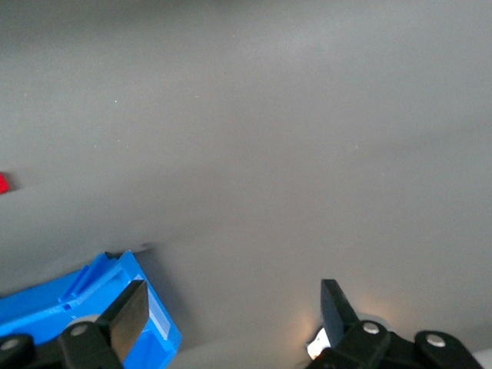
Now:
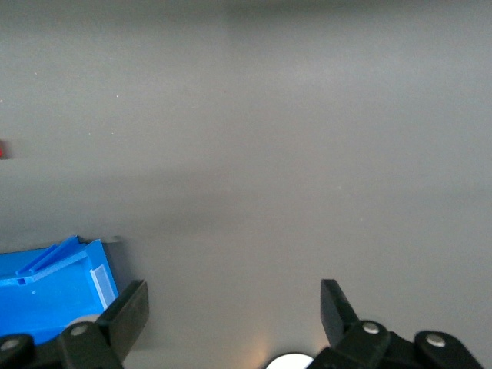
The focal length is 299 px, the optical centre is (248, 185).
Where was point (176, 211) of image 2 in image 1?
[199, 206]
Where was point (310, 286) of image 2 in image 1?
[343, 250]
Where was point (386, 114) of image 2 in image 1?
[390, 63]
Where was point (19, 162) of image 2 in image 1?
[29, 191]
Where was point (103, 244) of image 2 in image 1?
[134, 254]
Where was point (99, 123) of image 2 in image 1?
[103, 133]
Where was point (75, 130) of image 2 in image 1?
[80, 145]
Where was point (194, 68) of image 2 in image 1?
[189, 55]
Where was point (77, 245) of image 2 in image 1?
[108, 261]
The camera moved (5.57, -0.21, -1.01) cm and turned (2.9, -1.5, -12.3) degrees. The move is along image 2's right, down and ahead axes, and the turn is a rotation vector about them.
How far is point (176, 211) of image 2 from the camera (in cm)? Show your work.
In image 1: (199, 206)
Lens distortion: small
With the camera's turn undone = (199, 206) rotated by (-2.9, 1.5, 12.3) degrees = (202, 211)
Parallax in x = 202 - 176 = 26 px
Pixels from centre = 202 - 248 = -46 px
Depth = (focal length * move right - pixels from centre * move ahead) / parallax = (299 * 5.57 - (-46) * (-1.01)) / 26 = (1665.43 - 46.46) / 26 = 1618.97 / 26 = 62.3 cm
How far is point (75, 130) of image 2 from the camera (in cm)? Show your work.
In image 1: (80, 145)
Lens distortion: small
With the camera's turn undone = (80, 145) rotated by (-2.9, 1.5, 12.3) degrees = (102, 127)
Parallax in x = 102 - 75 = 27 px
Pixels from centre = 102 - 248 = -146 px
Depth = (focal length * move right - pixels from centre * move ahead) / parallax = (299 * 5.57 - (-146) * (-1.01)) / 27 = (1665.43 - 147.46) / 27 = 1517.97 / 27 = 56.2 cm
